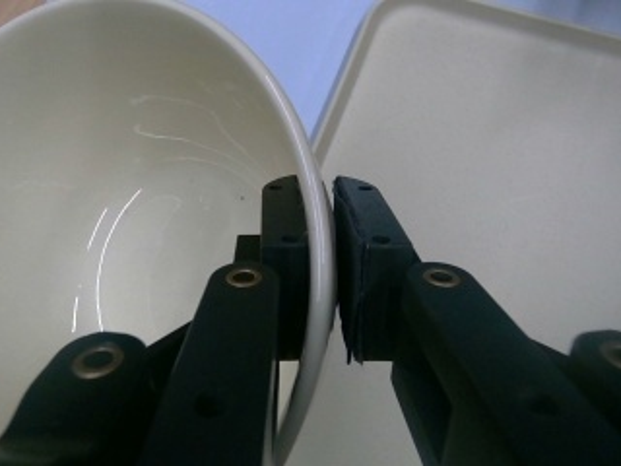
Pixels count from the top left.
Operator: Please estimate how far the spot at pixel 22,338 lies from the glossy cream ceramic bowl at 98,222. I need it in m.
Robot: 0.049m
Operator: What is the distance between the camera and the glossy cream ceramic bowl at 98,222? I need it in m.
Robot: 0.158m
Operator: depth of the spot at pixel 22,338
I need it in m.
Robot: 0.144m
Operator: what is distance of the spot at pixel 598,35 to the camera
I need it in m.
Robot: 0.263m
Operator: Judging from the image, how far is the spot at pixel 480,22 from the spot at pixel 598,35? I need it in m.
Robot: 0.068m
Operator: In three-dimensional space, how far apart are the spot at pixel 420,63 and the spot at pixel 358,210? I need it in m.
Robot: 0.212m
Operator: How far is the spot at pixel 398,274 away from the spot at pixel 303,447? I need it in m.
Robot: 0.173m
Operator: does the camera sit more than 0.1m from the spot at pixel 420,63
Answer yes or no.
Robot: yes
